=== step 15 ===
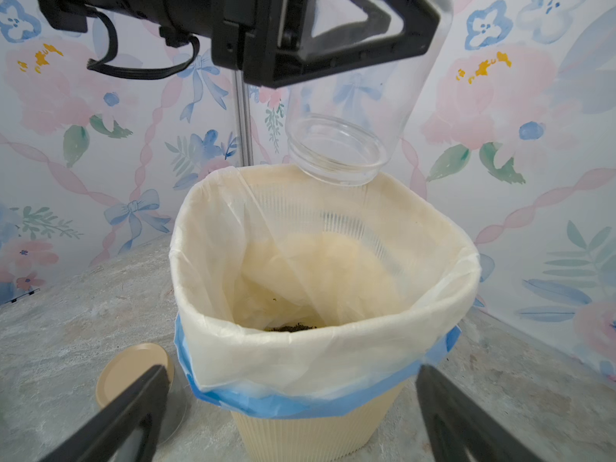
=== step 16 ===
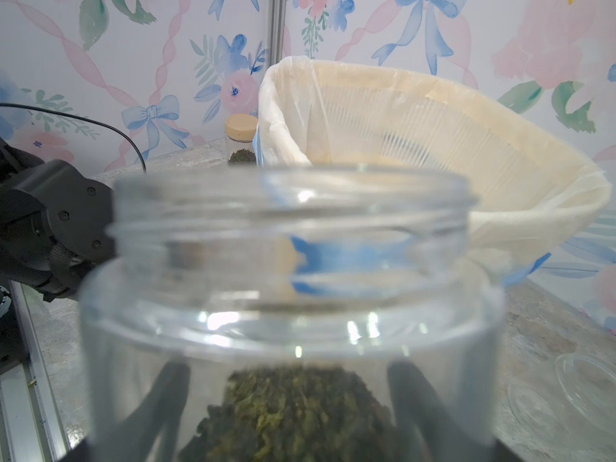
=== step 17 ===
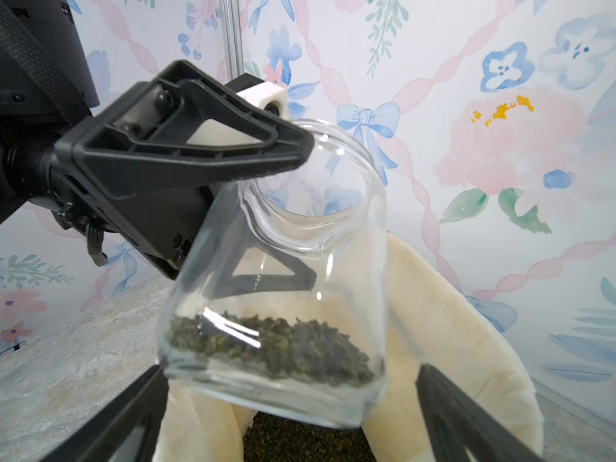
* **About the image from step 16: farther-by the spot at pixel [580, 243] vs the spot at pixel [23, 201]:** 14 inches
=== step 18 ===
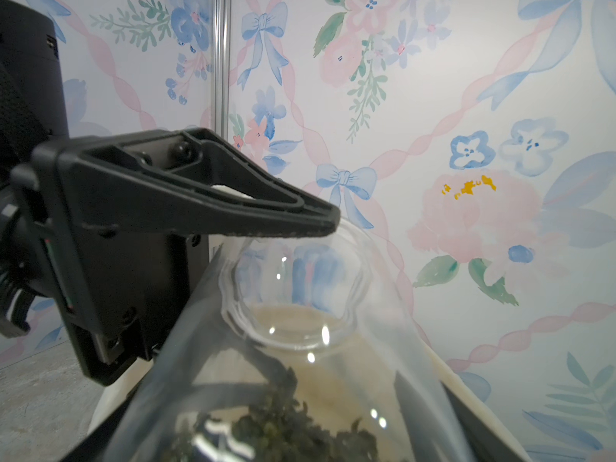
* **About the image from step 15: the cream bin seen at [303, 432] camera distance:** 10 inches
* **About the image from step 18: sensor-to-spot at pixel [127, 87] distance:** 21 inches
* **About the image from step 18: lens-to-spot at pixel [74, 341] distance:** 4 inches
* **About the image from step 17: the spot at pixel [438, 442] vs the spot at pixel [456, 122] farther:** the spot at pixel [456, 122]
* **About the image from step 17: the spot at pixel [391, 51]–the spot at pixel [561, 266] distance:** 17 inches
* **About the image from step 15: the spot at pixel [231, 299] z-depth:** 14 inches
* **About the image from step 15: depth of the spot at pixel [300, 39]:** 5 inches
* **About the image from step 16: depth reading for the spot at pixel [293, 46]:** 30 inches
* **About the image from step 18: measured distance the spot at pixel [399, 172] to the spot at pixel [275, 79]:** 15 inches
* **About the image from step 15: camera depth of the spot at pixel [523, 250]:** 20 inches
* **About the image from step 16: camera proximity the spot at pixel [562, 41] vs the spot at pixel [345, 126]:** the spot at pixel [345, 126]
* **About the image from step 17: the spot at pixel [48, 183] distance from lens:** 6 inches
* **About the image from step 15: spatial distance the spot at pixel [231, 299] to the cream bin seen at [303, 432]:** 7 inches
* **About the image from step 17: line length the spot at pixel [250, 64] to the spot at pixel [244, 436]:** 31 inches
